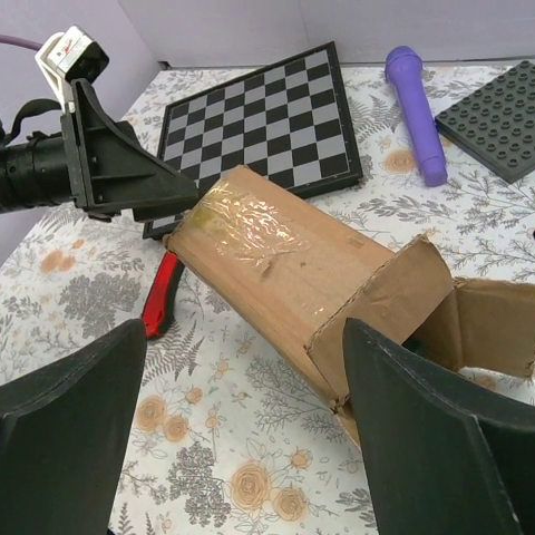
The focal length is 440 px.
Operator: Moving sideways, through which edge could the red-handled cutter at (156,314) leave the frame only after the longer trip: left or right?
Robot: right
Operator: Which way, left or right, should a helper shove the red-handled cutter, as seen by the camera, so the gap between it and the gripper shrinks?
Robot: right
